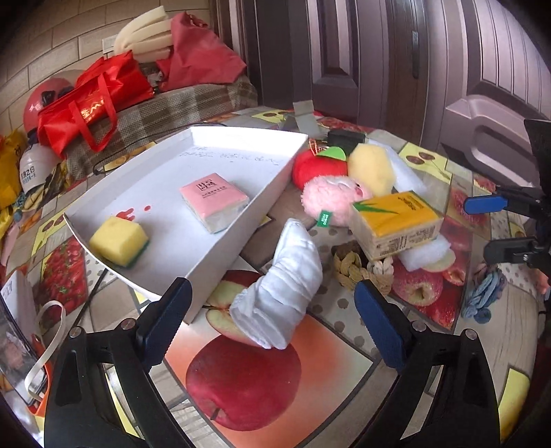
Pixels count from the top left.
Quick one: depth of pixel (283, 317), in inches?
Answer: About 4.4 inches
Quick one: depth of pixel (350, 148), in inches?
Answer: About 13.2 inches
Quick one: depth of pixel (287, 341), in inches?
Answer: About 4.2 inches
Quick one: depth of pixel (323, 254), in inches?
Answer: About 7.2 inches
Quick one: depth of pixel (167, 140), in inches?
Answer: About 13.4 inches
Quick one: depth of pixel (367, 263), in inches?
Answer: About 5.9 inches
